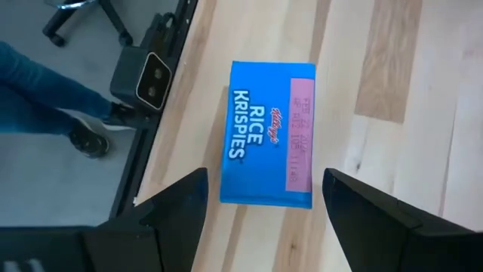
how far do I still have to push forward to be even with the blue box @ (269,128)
0.6 inches
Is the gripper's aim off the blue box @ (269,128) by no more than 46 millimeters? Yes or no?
Yes
